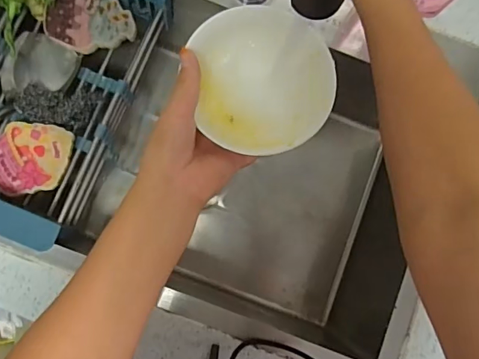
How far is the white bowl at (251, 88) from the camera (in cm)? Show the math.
Edge pixels: (260, 4), (260, 157)
True span ≈ 13.4 cm
Span in the image = 157 − 4 = 153 px
Focal length ≈ 450 px
Distance from the camera = focal length × true span ÷ span in the image = 450 × 13.4 ÷ 153 = 39.4 cm
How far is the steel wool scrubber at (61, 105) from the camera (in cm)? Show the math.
Edge pixels: (14, 96), (94, 113)
True span ≈ 10.9 cm
Span in the image = √((94 − 14)² + (113 − 96)²) = 82 px
Distance from the camera = focal length × true span ÷ span in the image = 450 × 10.9 ÷ 82 = 59.8 cm
